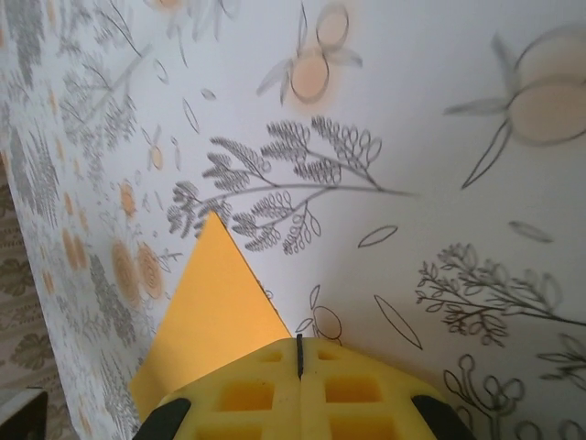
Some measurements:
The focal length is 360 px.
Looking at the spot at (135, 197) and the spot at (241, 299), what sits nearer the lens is the spot at (241, 299).
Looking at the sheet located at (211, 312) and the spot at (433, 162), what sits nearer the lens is the spot at (433, 162).
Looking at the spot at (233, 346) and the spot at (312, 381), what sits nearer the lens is the spot at (312, 381).
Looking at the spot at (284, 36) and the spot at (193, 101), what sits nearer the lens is the spot at (284, 36).
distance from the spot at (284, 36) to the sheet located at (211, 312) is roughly 101mm
